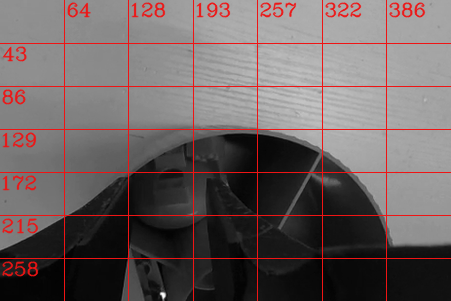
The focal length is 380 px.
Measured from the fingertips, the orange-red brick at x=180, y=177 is 4cm away.
